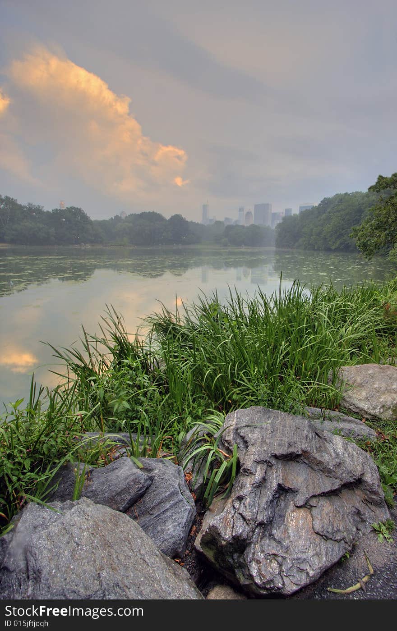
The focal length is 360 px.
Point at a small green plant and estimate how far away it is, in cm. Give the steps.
Position in the image: (211, 457)
Opposite edges: (206, 416), (222, 497)
Apparent size = sqrt((222 - 206)^2 + (497 - 416)^2) = 83 px
True size ≈ 41.1 cm
Depth = focal length * true size / apparent size = 360 * 41.1 / 83 = 178.3 cm
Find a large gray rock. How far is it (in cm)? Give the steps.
Position in the image: (288, 501)
Opposite edges: (243, 587), (328, 433)
Apparent size = sqrt((328 - 243)^2 + (587 - 433)^2) = 176 px
True size ≈ 76.7 cm
Depth = focal length * true size / apparent size = 360 * 76.7 / 176 = 156.9 cm
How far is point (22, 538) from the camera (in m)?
1.285
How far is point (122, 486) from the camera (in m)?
1.632
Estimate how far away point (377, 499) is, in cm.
169.9
